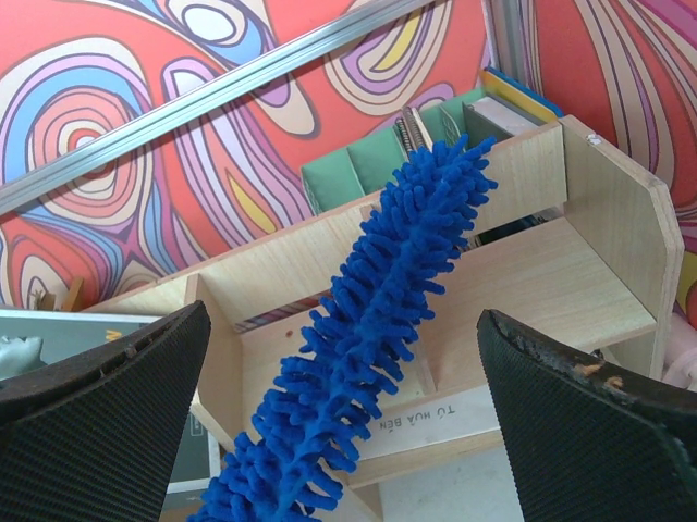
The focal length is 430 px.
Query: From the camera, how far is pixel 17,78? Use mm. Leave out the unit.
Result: 565
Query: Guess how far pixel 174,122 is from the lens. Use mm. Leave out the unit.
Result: 583
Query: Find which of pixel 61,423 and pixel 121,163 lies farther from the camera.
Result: pixel 121,163
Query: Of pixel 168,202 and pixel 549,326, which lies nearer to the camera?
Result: pixel 549,326
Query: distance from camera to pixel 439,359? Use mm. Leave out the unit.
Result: 381
